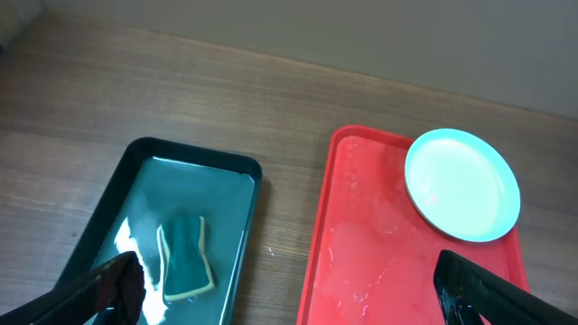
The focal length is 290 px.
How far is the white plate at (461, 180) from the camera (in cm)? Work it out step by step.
Actual size ≈ 18.5 cm
Edges: (406, 157), (518, 213)
Size in the image = √((518 − 406)² + (213 − 157)²) = 125 px
Depth = focal length × actual size / size in the image = 290 × 18.5 / 125 = 42.9 cm
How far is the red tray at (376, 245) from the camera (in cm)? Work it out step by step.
Actual size ≈ 29.6 cm
Edges: (316, 222), (522, 261)
Size in the image = √((522 − 316)² + (261 − 222)²) = 210 px
Depth = focal length × actual size / size in the image = 290 × 29.6 / 210 = 40.9 cm
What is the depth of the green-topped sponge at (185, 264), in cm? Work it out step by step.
Actual size ≈ 9.2 cm
Edges: (178, 217), (190, 296)
Size in the image = √((190 − 178)² + (296 − 217)²) = 80 px
Depth = focal length × actual size / size in the image = 290 × 9.2 / 80 = 33.4 cm
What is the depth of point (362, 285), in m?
0.377
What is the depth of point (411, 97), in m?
0.566
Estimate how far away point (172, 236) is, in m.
0.350
